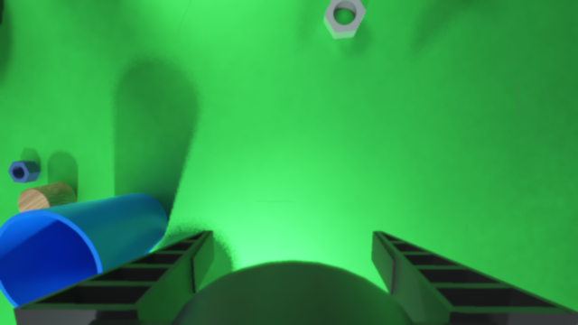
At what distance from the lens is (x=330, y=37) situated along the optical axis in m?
0.203

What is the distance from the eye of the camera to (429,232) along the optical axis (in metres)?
0.214

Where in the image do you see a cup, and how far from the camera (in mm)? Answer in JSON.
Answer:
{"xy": [63, 253], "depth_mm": 197}

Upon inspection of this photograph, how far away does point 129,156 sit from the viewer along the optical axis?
0.769 ft

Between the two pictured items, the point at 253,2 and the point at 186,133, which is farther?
the point at 186,133

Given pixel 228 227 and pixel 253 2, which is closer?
pixel 253 2

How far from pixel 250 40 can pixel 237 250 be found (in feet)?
0.595

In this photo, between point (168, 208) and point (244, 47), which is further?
point (168, 208)

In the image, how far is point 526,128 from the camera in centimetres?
19.6

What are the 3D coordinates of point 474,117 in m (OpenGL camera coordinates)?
(0.143, 0.034, -0.199)

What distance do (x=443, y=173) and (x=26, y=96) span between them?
37.3 centimetres

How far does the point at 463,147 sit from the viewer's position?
0.203 metres

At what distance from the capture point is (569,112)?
0.628 ft

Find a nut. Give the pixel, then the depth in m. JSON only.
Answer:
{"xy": [343, 30], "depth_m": 0.188}

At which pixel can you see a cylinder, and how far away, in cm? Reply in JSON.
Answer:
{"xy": [46, 197], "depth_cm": 22.0}

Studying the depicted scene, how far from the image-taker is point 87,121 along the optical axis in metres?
0.234

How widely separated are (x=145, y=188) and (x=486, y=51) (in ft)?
0.986

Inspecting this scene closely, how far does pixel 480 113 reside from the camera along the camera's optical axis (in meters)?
0.198

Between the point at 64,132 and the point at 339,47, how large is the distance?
0.256m

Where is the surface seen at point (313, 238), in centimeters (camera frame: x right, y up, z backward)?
(2.2, -6.7, -22.6)
